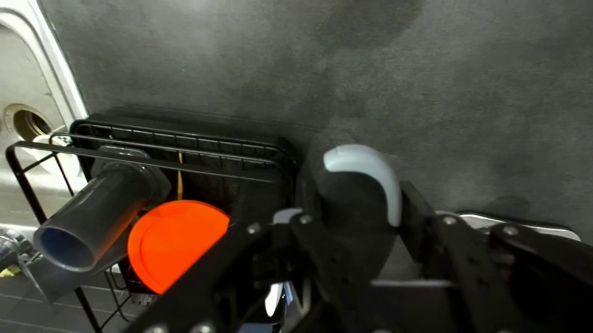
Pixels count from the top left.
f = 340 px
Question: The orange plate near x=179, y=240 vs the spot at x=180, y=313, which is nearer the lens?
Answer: The spot at x=180, y=313 is nearer.

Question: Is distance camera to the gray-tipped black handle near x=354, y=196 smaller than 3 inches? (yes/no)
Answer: No

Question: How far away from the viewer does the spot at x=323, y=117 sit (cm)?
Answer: Estimated at 40.5 centimetres.

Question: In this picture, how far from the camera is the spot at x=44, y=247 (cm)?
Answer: The camera is 33.9 centimetres from the spot at x=44, y=247.

